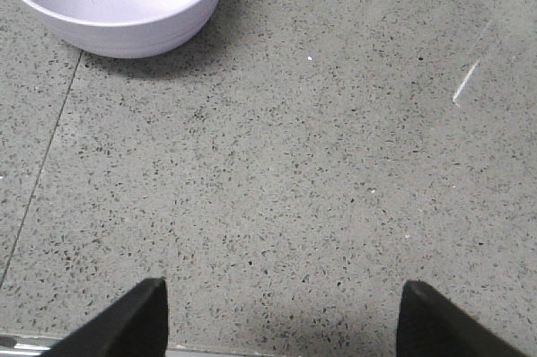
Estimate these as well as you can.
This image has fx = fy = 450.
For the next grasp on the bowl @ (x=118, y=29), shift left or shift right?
left
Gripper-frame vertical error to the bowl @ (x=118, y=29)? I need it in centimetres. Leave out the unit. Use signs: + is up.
+7.1
